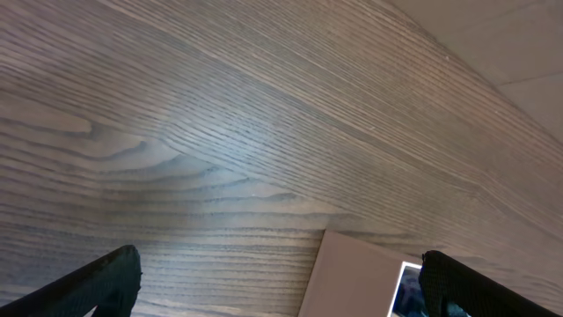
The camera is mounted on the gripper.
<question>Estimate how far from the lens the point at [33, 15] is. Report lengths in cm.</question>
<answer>19.6 cm.</answer>
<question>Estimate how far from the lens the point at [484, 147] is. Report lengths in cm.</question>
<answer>43.3 cm.</answer>
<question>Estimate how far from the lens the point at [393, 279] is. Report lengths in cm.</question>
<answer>20.9 cm.</answer>
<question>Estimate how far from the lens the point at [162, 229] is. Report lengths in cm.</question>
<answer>23.5 cm.</answer>
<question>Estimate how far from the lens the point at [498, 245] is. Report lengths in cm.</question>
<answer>45.7 cm.</answer>
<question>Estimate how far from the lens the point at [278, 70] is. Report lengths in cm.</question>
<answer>27.8 cm.</answer>
